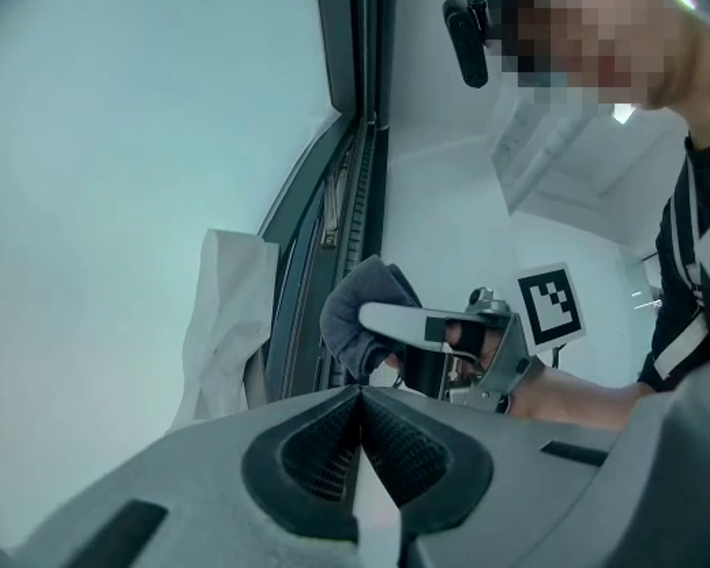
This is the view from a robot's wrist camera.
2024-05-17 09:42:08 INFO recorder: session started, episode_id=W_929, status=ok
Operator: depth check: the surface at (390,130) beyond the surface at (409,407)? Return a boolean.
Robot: True
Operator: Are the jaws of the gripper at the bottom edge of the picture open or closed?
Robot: Closed, tips touching
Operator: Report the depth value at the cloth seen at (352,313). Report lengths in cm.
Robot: 18.3
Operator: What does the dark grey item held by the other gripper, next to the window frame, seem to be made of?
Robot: Soft fabric
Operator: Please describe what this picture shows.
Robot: Seen from above a gripper's jaws, a person with a blurred face works a second gripper holding a grey cloth beside a dark-framed pane, with a limp white piece of material to the left and a black-and-white square marker to the right.
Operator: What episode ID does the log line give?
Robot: The episode ID is W_929.
